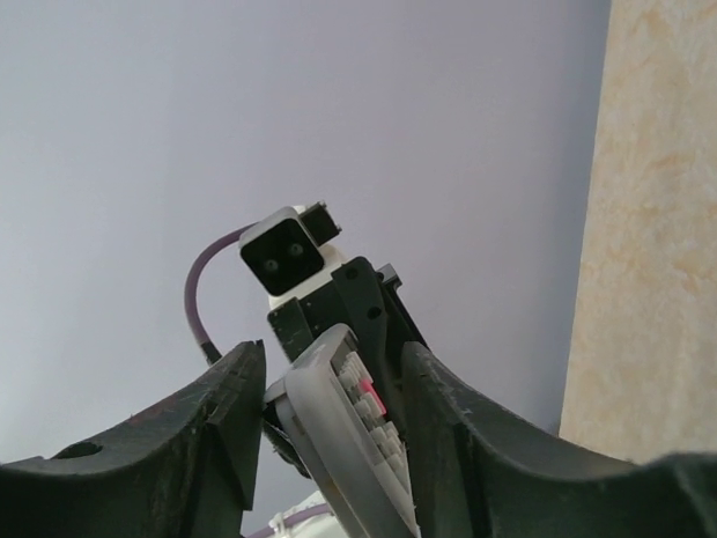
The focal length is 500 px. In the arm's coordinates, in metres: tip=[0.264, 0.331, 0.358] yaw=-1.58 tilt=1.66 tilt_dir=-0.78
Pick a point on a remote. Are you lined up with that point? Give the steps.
Remote: pixel (334, 428)
Where the gripper would land if lowered vertically: (331, 350)
Gap right in the picture ≈ -0.010 m
Gap up in the picture ≈ -0.035 m
Picture right, in the arm's axes = (cos(yaw), sin(yaw)) = (cos(-1.58), sin(-1.58)) = (-0.009, -1.000)
Picture up, in the arm's axes = (-sin(yaw), cos(yaw)) = (1.000, -0.009)
Move = gap right * picture right + gap up * picture up = -0.010 * (-0.009, -1.000) + (-0.035) * (1.000, -0.009) = (-0.035, 0.010) m
Target = tip + move = (0.264, 0.331) + (-0.035, 0.010) = (0.229, 0.341) m
Distance to move = sqrt((-0.035)^2 + 0.010^2) = 0.036 m
Lined up (within 0.02 m)? 0.036 >= 0.02, so no
